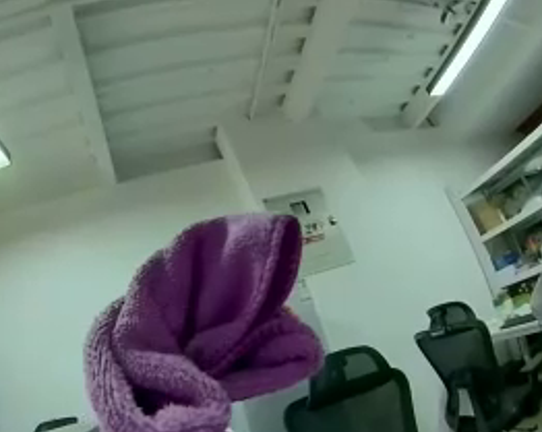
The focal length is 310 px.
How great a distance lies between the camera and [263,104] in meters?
2.399

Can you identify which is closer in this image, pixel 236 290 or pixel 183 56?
pixel 236 290

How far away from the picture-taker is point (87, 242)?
1.822 metres

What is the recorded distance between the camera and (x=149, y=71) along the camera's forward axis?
167.8 centimetres

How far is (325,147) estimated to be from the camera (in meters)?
2.439

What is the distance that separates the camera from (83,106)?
56.60 inches

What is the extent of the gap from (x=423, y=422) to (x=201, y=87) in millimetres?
2482

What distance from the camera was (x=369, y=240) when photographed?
7.085 ft

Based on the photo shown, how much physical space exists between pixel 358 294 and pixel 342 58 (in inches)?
63.07

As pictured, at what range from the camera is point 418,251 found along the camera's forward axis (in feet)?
7.948

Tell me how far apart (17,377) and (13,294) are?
566 millimetres

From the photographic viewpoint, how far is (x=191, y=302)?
0.091 m

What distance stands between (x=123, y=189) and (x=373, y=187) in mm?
1926

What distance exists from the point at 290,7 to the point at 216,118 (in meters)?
0.904

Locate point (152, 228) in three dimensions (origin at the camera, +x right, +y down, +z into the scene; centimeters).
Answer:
(-78.5, 6.9, 200.2)

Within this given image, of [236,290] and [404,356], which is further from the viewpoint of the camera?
[404,356]

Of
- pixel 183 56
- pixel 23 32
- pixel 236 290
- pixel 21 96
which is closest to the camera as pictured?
pixel 236 290

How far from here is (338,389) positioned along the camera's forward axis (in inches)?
40.79

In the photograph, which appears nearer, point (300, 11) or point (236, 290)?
point (236, 290)

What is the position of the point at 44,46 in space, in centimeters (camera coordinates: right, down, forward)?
(-100.2, -89.6, 118.8)

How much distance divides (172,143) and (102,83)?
78.6 cm

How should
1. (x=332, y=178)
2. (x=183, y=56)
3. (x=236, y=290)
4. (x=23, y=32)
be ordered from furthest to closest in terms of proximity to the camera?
(x=332, y=178) > (x=183, y=56) > (x=23, y=32) > (x=236, y=290)

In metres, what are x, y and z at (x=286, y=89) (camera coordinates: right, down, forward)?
(0.145, -0.921, 2.368)
